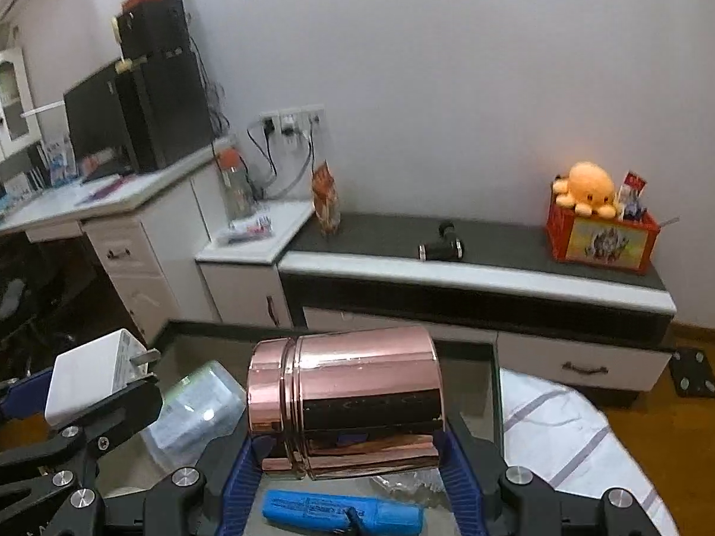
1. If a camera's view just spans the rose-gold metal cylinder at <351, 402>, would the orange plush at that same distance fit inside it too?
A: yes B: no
B
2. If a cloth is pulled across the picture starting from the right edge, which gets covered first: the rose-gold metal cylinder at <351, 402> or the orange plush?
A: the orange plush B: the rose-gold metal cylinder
A
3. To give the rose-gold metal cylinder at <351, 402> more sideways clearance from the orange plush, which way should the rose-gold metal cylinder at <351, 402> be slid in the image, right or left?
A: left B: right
A
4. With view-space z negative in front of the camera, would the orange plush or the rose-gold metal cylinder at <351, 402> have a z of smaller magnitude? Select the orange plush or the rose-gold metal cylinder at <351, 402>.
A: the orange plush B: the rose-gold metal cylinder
B
